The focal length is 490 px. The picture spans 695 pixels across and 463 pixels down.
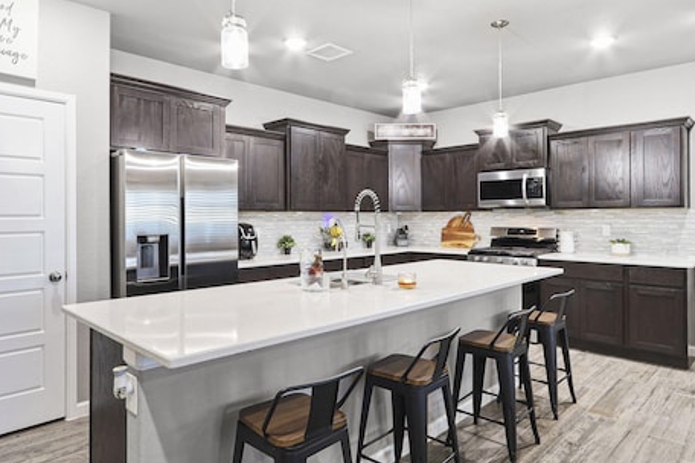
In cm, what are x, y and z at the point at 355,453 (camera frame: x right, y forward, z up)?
(4, 255, -112)

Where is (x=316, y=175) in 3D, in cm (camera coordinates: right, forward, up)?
(-37, 563, 66)

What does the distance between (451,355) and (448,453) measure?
1.86ft

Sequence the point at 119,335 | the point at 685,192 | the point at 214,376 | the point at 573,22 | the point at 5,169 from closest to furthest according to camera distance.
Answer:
the point at 119,335, the point at 214,376, the point at 5,169, the point at 573,22, the point at 685,192

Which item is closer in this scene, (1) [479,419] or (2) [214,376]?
(2) [214,376]

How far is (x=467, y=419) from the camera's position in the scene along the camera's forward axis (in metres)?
3.37

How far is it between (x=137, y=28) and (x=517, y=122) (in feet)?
14.4

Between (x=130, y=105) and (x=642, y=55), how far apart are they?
457cm

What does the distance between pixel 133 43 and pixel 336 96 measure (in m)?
2.57

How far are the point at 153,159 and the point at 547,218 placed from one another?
4.43 m

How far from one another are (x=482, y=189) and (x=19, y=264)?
477cm

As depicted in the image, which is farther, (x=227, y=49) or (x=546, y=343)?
(x=546, y=343)

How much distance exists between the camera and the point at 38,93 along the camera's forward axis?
9.90 ft

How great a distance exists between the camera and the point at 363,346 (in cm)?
257

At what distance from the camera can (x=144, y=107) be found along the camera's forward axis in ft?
12.6

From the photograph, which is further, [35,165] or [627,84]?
[627,84]

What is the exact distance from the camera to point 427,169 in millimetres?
6607

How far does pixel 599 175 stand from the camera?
16.7 ft

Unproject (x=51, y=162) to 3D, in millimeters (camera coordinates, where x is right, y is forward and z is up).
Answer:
(-1958, 3113, 460)

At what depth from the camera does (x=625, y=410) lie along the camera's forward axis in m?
3.59

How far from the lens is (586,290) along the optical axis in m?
4.94

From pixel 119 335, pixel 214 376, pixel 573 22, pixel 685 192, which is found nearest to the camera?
pixel 119 335

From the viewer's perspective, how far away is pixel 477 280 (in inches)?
117
